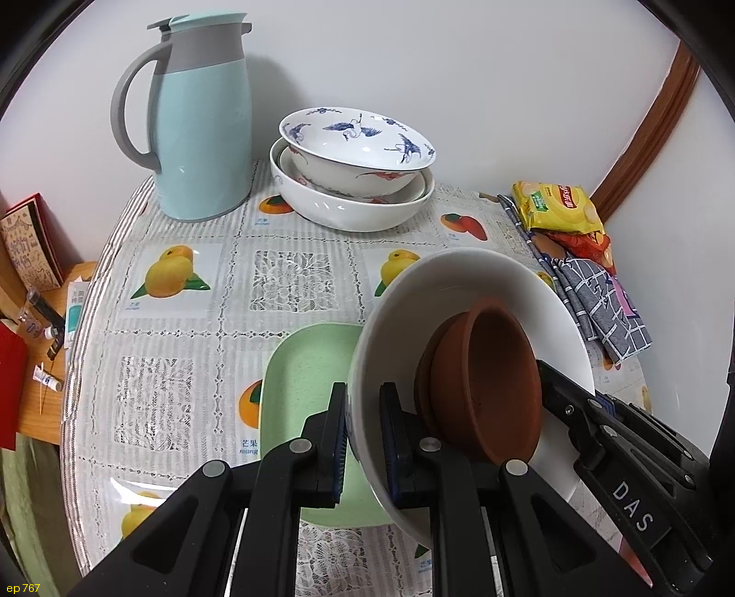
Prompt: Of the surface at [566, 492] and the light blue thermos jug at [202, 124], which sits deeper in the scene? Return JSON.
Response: {"estimate": "light blue thermos jug at [202, 124]"}

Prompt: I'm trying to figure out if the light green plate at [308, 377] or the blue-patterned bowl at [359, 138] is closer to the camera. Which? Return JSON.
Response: {"estimate": "light green plate"}

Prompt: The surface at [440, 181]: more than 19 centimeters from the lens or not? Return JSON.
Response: {"estimate": true}

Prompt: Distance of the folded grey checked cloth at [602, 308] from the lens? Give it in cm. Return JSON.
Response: {"estimate_cm": 30.5}

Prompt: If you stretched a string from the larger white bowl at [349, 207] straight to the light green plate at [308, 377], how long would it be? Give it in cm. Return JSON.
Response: {"estimate_cm": 15.3}

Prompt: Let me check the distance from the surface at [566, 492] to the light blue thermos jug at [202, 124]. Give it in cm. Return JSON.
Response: {"estimate_cm": 36.7}

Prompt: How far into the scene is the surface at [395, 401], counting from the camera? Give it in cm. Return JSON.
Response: {"estimate_cm": 9.7}

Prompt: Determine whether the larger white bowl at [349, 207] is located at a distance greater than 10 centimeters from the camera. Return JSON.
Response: {"estimate": true}

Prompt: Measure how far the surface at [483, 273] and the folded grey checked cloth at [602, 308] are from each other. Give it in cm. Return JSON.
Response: {"estimate_cm": 35.4}

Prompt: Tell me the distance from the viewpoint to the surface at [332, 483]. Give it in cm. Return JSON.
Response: {"estimate_cm": 6.6}

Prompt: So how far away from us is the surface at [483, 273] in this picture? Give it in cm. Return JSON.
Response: {"estimate_cm": 11.6}

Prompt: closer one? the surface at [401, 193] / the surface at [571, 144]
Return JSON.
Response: {"estimate": "surface at [401, 193]"}

